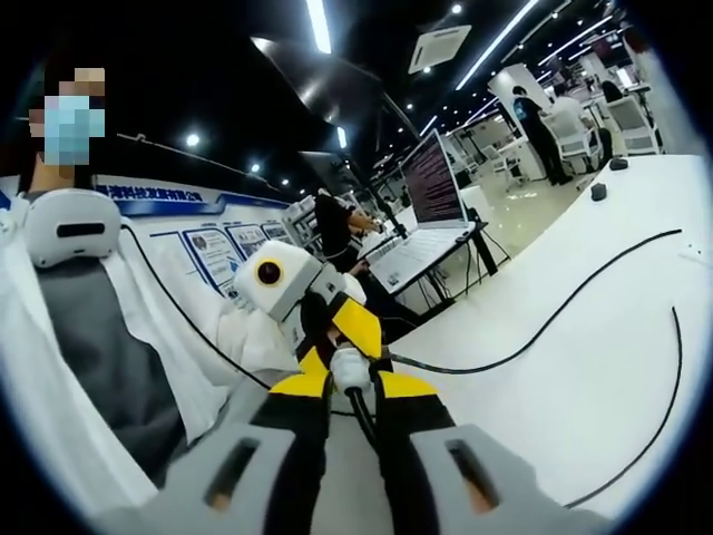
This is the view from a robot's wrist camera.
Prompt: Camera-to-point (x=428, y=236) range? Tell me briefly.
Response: Approximately 658 millimeters.

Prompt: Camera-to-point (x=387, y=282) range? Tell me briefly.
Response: Approximately 559 millimeters.

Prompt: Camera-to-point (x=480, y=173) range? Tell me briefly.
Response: Approximately 4870 millimeters.

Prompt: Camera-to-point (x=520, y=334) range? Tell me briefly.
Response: Approximately 320 millimeters.

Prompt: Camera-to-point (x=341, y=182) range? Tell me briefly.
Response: Approximately 1530 millimeters.

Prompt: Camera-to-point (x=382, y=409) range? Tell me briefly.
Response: Approximately 76 millimeters.

